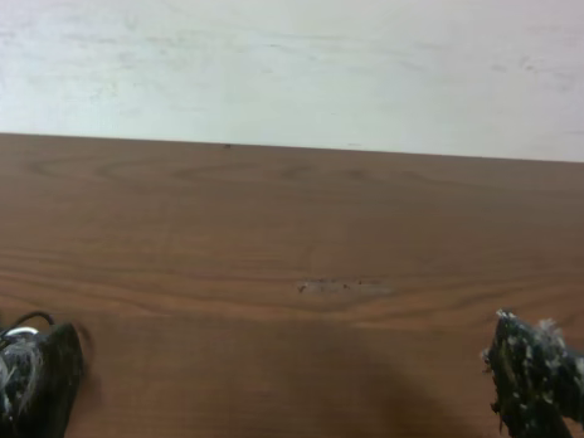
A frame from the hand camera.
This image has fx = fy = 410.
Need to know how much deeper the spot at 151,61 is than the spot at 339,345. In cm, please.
21.5 centimeters

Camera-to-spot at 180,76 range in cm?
53.1 centimeters

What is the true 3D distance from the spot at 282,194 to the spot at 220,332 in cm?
21.7 centimeters

